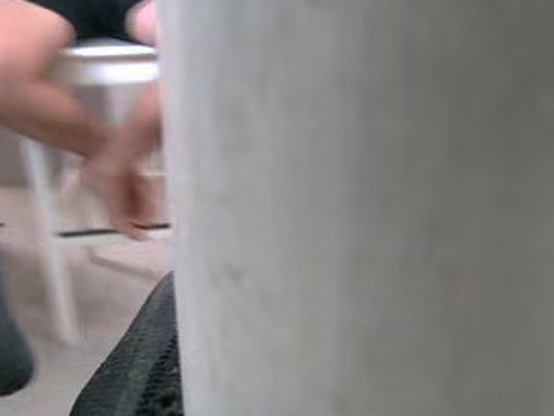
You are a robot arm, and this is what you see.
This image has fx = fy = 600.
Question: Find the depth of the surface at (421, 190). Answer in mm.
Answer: 46

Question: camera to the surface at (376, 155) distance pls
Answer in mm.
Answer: 46

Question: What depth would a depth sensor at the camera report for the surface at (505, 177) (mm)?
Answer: 46

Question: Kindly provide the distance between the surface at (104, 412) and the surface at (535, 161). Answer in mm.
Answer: 49

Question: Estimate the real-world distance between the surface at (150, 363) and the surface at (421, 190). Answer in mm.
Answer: 39

